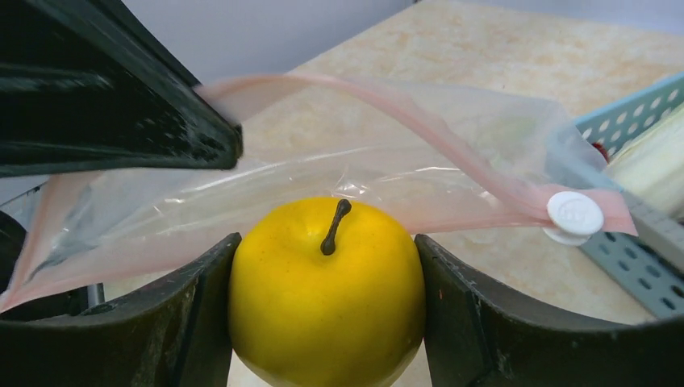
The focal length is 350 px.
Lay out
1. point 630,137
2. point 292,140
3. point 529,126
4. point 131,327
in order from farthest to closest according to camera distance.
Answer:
point 292,140 > point 529,126 > point 630,137 > point 131,327

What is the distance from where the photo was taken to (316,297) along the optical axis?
9.9cm

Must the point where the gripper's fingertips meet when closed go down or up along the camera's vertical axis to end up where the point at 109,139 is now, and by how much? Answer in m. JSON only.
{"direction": "up", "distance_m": 0.036}

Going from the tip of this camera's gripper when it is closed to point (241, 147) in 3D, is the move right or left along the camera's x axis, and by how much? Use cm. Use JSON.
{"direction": "left", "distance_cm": 2.7}

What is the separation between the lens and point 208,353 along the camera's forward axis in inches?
3.97

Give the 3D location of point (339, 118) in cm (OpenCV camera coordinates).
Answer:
(-0.4, -10.5, 47.0)

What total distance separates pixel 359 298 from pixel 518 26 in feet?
1.91

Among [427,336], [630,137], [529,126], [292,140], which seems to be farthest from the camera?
[292,140]

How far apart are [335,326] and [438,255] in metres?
0.04

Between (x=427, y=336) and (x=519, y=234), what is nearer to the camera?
(x=427, y=336)

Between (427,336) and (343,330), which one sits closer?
(343,330)

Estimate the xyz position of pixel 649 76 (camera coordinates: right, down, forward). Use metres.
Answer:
(0.340, -0.132, 0.382)

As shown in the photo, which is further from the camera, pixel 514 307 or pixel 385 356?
pixel 385 356

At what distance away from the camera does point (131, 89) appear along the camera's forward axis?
8.7cm

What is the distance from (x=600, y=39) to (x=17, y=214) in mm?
852

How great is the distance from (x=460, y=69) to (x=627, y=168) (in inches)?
11.83

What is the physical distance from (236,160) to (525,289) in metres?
0.24

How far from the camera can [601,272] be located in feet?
0.82

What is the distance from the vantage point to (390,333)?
10.2cm

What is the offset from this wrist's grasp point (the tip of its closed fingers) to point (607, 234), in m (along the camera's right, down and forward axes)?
(0.179, 0.005, 0.078)

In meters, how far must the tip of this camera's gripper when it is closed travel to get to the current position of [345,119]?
0.33

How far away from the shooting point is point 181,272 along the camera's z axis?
102mm

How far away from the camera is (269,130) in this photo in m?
0.50

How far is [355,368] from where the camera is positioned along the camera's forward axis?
9.8cm

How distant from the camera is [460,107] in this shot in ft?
1.35

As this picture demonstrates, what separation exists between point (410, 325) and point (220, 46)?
2.013 ft

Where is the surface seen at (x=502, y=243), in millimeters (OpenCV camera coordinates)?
(133, 40, 287)
